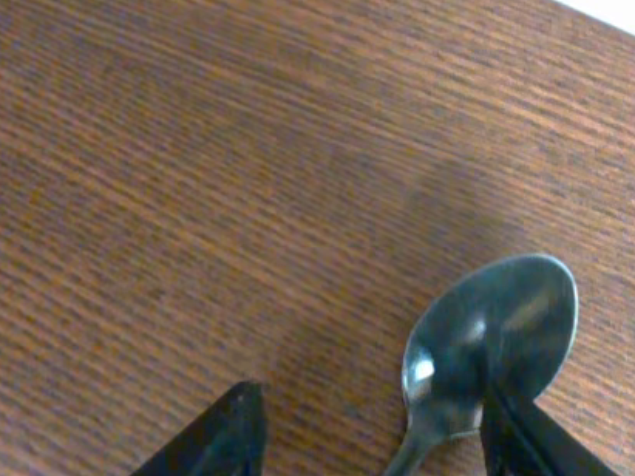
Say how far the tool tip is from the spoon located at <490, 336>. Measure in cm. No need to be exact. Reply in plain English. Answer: The straight-line distance between the gripper tips and the spoon located at <490, 336> is 3 centimeters.
